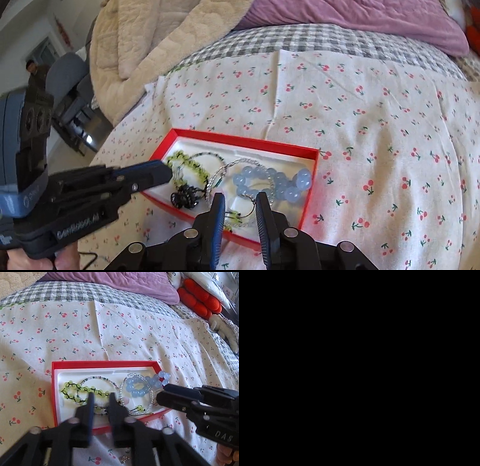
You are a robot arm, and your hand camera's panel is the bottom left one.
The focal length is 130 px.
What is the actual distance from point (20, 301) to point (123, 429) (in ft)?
1.225

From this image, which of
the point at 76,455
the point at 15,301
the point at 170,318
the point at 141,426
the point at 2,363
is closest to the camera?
the point at 141,426

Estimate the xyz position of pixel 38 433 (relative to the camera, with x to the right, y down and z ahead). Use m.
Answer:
(-0.047, 0.040, 0.056)

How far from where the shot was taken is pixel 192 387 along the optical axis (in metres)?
0.300

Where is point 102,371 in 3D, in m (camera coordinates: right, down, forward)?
(-0.025, 0.004, 0.184)

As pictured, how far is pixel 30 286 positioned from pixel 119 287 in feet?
1.235

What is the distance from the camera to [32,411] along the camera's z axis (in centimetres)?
13.8

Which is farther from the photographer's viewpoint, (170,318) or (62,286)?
(170,318)

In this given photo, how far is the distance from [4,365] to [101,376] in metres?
0.181

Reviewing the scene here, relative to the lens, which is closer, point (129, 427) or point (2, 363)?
point (129, 427)

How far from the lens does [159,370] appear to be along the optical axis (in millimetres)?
221

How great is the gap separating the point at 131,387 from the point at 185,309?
0.730 metres

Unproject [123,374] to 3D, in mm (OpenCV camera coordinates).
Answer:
(6, 8, 201)

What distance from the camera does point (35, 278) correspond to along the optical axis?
0.897 ft

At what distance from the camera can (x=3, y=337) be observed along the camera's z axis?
0.533 feet

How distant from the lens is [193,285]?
65.0cm

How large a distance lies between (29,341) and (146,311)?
365 mm

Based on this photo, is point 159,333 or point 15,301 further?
point 159,333

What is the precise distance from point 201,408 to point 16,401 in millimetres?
238

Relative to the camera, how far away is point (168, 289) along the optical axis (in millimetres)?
589

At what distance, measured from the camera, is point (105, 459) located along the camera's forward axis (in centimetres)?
14.4

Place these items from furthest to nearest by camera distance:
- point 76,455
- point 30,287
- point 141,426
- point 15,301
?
point 30,287, point 15,301, point 76,455, point 141,426

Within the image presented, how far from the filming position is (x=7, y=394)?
13.5cm
